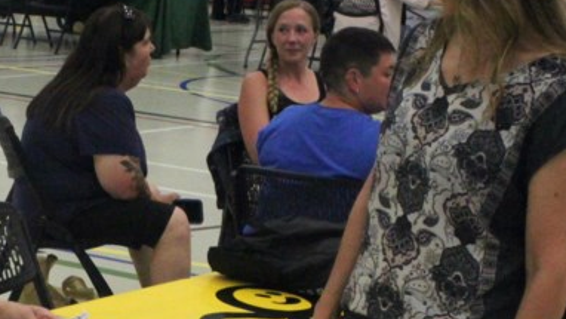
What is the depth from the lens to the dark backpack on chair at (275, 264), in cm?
350.4
